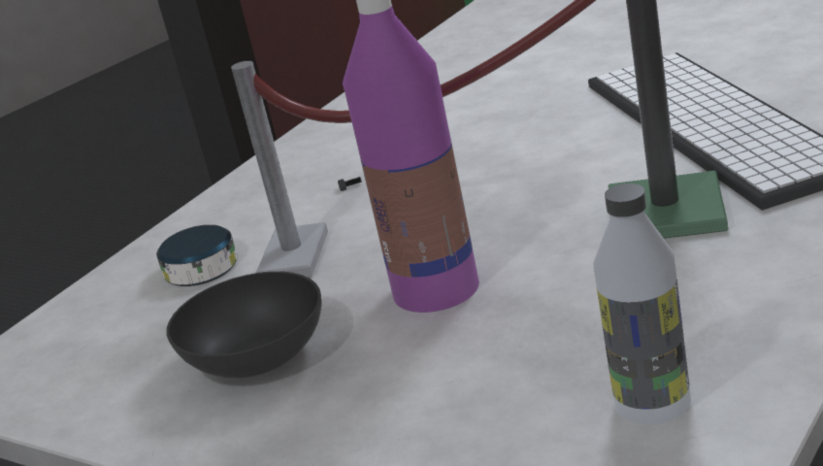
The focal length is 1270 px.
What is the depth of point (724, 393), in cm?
103.1
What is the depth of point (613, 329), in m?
0.99
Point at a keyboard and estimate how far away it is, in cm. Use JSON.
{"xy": [729, 132], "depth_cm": 142.4}
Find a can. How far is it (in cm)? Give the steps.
Location: (197, 255)
Opposite edges: (160, 267), (233, 243)
Apparent size = √((233 - 160)² + (267 - 243)²) = 77 px
Real size ≈ 8.3 cm
Depth = focal length × real size / apparent size = 1270 × 8.3 / 77 = 136.9 cm
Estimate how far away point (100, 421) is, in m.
1.18
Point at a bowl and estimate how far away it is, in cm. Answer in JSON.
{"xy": [246, 323], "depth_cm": 126.7}
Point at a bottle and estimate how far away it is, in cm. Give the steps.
Location: (641, 313)
Opposite edges: (624, 183), (654, 423)
Apparent size = √((654 - 624)² + (423 - 183)²) = 242 px
Real size ≈ 19.8 cm
Depth = focal length × real size / apparent size = 1270 × 19.8 / 242 = 103.9 cm
